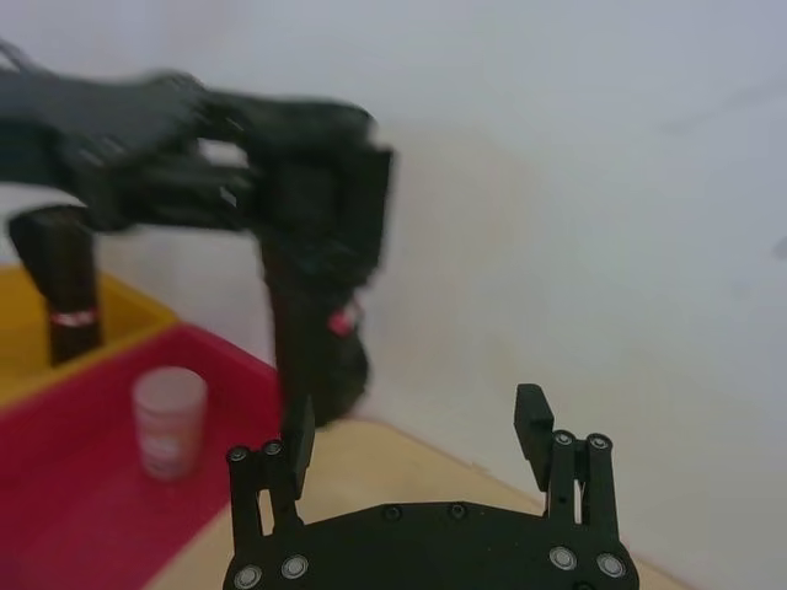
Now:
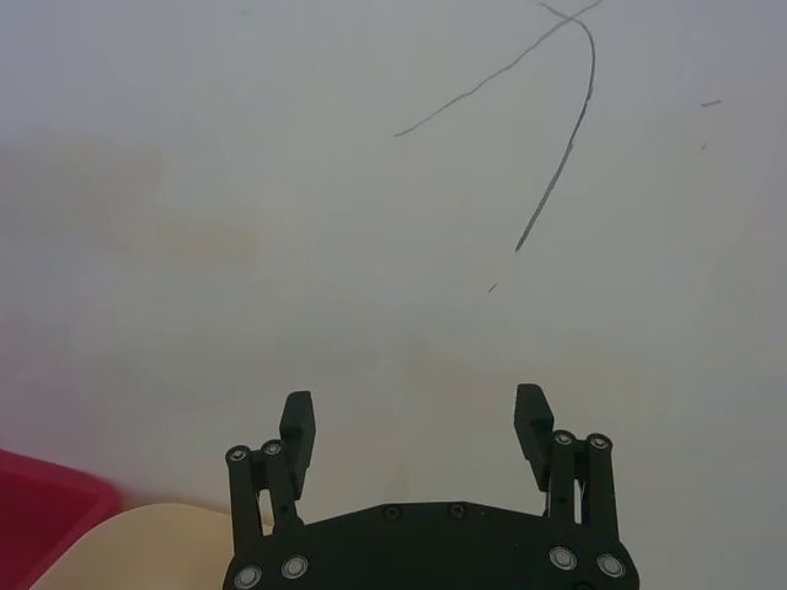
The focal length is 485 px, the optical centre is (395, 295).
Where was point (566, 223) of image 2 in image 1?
out of view
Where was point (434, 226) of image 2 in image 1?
[692, 225]
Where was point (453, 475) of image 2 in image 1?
[649, 469]
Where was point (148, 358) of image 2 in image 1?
[383, 305]
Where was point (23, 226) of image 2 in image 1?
hidden
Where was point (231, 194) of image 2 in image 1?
[493, 173]
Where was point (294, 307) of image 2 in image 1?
[527, 282]
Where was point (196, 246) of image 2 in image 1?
[449, 215]
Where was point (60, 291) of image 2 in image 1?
hidden
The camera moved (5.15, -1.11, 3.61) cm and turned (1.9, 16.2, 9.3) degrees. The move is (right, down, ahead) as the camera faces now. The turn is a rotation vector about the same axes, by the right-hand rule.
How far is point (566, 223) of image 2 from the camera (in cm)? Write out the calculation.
Same point in image 1: out of view, so can't triangulate
Depth by eye ≈ 23.6 cm
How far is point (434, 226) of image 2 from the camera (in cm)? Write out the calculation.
Same point in image 1: (692, 225)
Lens distortion: small
Without the rotation = (692, 225) rotated by (-1.9, -16.2, -9.3) degrees = (515, 217)
Shift in x = 515 - 434 = 81 px
Pixels from centre = 515 - 395 = 120 px
Depth = (focal length · move right - pixels from centre · move ahead) / shift = (485 · 5.15 - 120 · 3.61) / 81 = (2497.75 - 433.2) / 81 = 2064.55 / 81 = 25.5 cm
